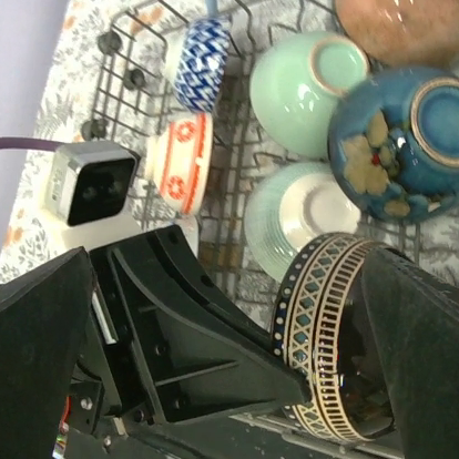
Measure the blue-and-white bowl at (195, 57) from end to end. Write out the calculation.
Actual size ≈ 9.4 cm
Endpoints: (188, 108), (203, 19)
Size in the image = √((203 − 188)² + (108 − 19)²) = 90 px
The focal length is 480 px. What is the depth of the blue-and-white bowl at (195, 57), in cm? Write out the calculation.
Depth = focal length × actual size / size in the image = 480 × 9.4 / 90 = 50.1 cm
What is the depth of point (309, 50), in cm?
39.9
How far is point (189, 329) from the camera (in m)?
0.246
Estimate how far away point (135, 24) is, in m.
0.759
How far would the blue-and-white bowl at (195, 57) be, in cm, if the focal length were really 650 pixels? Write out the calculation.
Depth = focal length × actual size / size in the image = 650 × 9.4 / 90 = 67.9 cm
